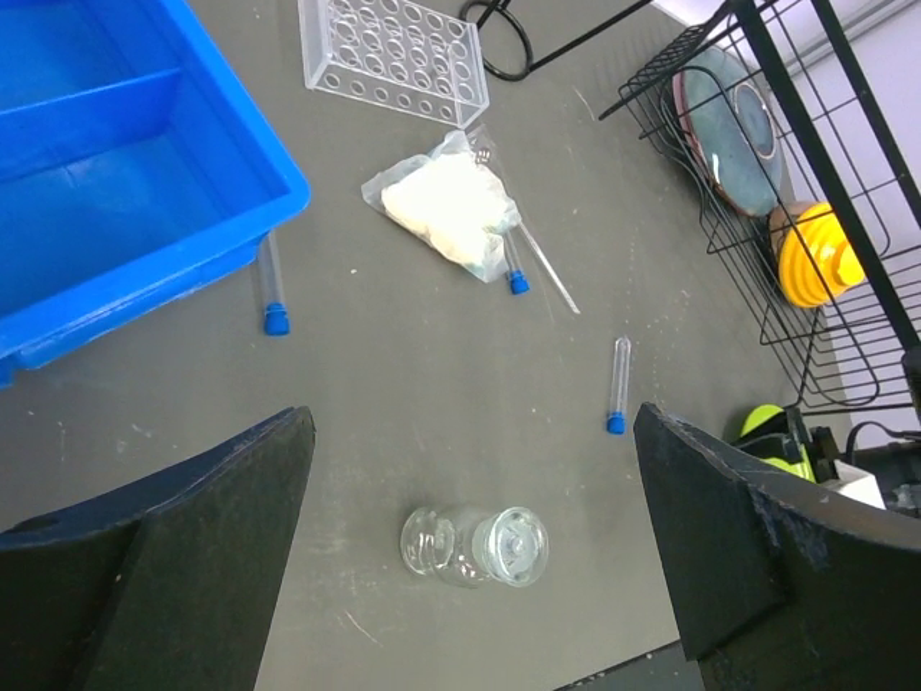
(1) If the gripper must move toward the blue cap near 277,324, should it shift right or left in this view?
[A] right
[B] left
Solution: B
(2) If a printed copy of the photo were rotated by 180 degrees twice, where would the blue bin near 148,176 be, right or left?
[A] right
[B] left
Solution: B
